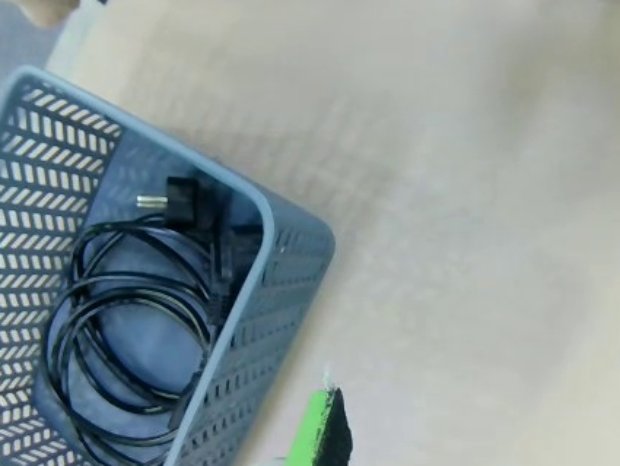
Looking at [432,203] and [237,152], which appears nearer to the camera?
[432,203]

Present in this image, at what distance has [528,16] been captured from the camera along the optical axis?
31.2 cm

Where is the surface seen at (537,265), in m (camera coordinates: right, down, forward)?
(0.141, 0.020, 0.307)

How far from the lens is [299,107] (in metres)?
0.36

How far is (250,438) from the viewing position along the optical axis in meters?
0.37

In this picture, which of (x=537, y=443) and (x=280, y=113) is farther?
(x=280, y=113)

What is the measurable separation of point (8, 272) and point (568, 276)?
399 mm

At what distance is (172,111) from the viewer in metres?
0.40

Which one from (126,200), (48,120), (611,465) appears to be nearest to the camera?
(611,465)

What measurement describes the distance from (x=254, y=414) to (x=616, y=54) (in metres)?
0.35

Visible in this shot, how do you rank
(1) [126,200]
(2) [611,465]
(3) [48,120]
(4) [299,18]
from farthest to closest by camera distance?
1. (1) [126,200]
2. (4) [299,18]
3. (3) [48,120]
4. (2) [611,465]

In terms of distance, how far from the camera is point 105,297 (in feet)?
1.25

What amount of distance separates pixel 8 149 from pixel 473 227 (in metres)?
0.31

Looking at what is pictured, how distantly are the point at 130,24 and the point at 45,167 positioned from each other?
153mm

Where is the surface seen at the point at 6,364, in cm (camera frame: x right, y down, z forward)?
(-26.5, 11.1, 39.7)

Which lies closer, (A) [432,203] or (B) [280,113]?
(A) [432,203]

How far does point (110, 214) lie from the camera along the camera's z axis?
41.0 centimetres

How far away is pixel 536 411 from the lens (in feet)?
0.99

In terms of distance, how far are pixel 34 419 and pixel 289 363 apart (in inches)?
10.33

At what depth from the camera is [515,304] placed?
311mm

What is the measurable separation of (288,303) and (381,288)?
70 millimetres

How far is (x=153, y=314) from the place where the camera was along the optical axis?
15.47 inches

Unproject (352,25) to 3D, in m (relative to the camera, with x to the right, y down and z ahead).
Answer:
(0.028, -0.146, 0.354)
